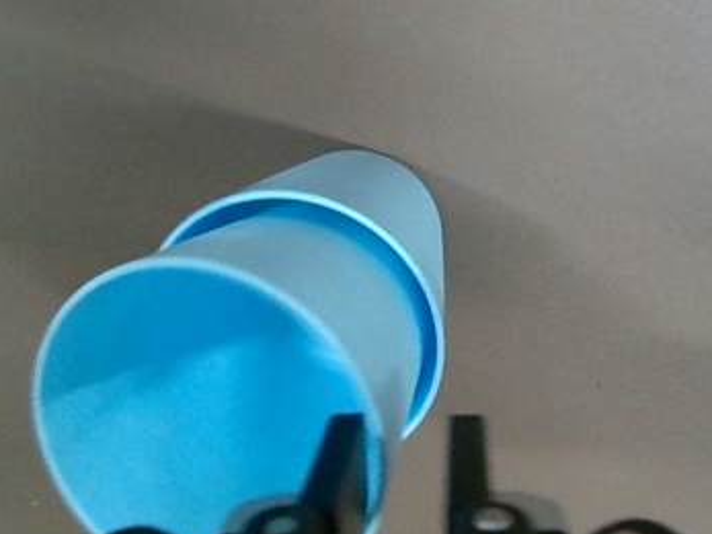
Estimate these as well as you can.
**What planar nudge makes the fingers point straight at the cup?**
5.5 centimeters to the left / 0.5 centimeters up

**How far does the cup lie from the point of view of this shot?**
19.8 centimeters

